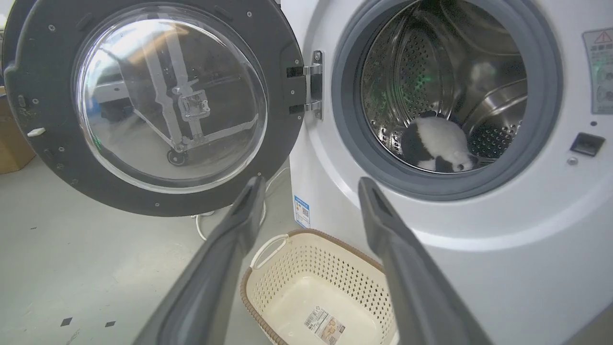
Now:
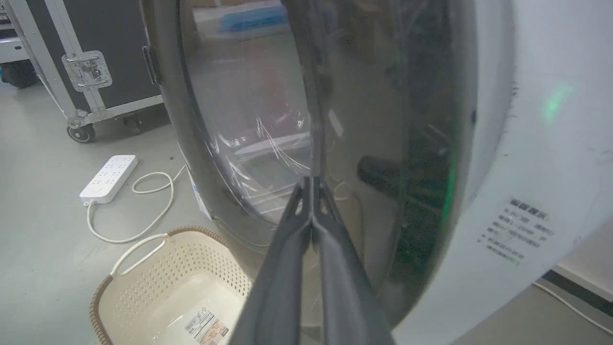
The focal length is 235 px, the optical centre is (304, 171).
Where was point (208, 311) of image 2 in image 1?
[322, 310]
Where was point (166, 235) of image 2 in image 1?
[287, 235]
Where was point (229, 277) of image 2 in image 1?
[337, 278]
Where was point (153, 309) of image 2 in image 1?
[272, 305]
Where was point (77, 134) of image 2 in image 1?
[175, 158]
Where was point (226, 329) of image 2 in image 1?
[342, 327]
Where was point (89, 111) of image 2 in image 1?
[191, 138]
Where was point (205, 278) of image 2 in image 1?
[311, 280]
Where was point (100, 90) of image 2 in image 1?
[201, 120]
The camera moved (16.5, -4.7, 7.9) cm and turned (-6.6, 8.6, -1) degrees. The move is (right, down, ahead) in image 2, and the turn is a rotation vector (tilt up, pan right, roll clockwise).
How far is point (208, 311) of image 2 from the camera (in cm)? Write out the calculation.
In image 1: (322, 310)
Lens distortion: small
Without the rotation = (322, 310) rotated by (6.6, -8.6, 1) degrees = (285, 276)
Shift in x = 285 - 208 = 77 px
Pixels from centre = 285 - 304 = -19 px
Depth = (focal length × move right - pixels from centre × move ahead) / shift = (235 × 16.5 - (-19) × 7.9) / 77 = (3877.5 - (-150.1)) / 77 = 4027.6 / 77 = 52.3 cm
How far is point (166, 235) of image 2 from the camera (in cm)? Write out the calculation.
In image 1: (287, 235)
Lens distortion: small
Without the rotation = (287, 235) rotated by (6.6, -8.6, 1) degrees = (251, 207)
Shift in x = 251 - 166 = 85 px
Pixels from centre = 251 - 304 = -53 px
Depth = (focal length × move right - pixels from centre × move ahead) / shift = (235 × 16.5 - (-53) × 7.9) / 85 = (3877.5 - (-418.7)) / 85 = 4296.2 / 85 = 50.5 cm
